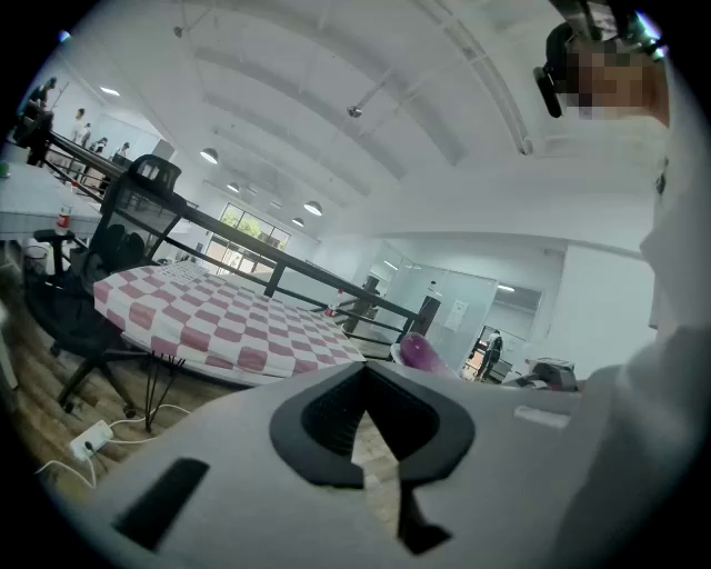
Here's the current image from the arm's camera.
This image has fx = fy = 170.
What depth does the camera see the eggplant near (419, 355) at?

0.22 m

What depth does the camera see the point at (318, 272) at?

1.21 m

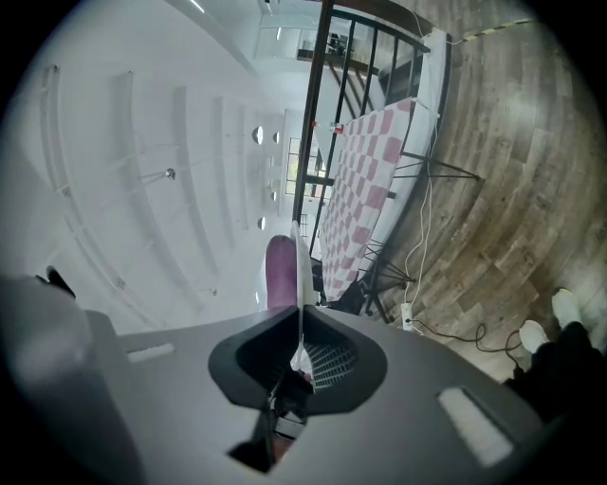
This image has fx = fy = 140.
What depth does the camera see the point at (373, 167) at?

0.49 m

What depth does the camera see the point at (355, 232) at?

0.64 m

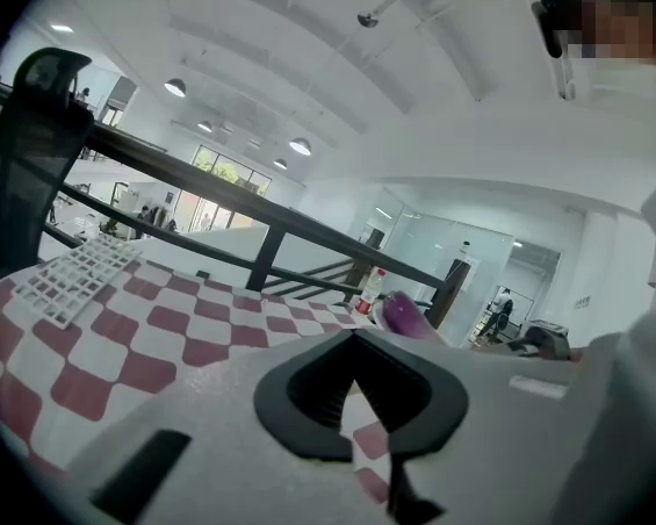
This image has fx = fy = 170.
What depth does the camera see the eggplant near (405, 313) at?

0.21 m

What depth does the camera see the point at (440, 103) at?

1.96 m

